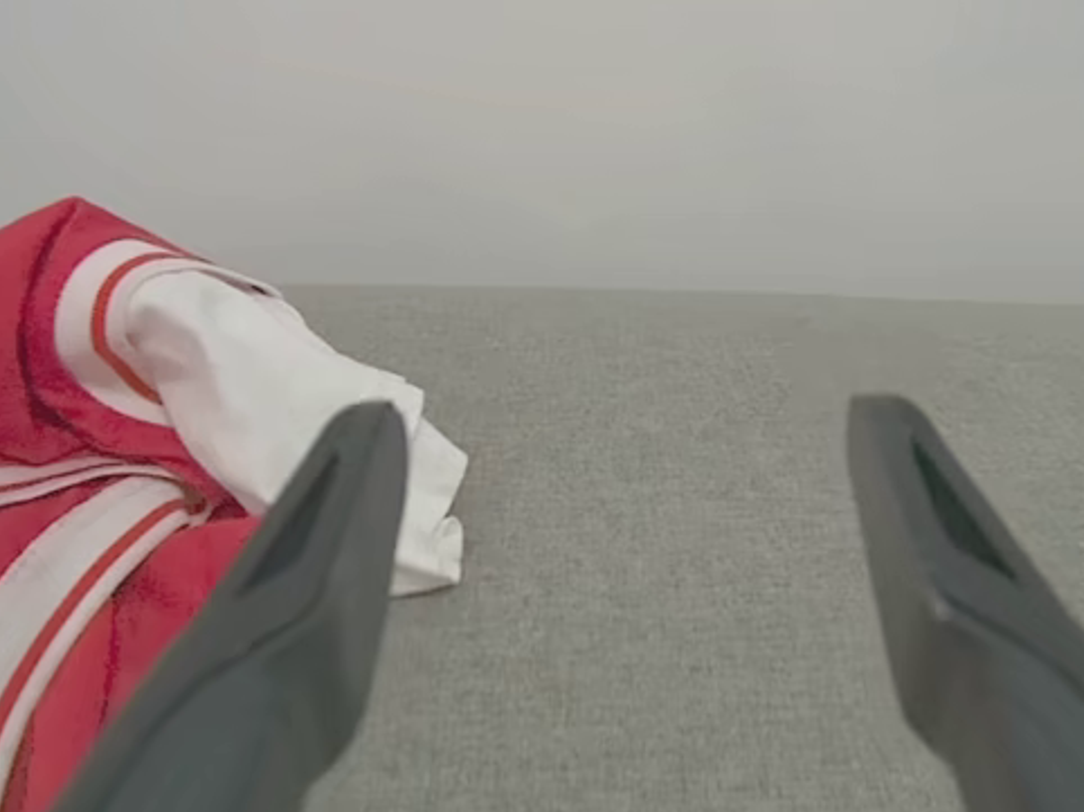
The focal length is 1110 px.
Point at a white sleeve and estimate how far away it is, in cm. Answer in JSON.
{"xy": [253, 383], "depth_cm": 28.4}
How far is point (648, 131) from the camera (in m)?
0.586
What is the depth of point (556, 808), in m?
0.242
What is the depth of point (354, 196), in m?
0.595
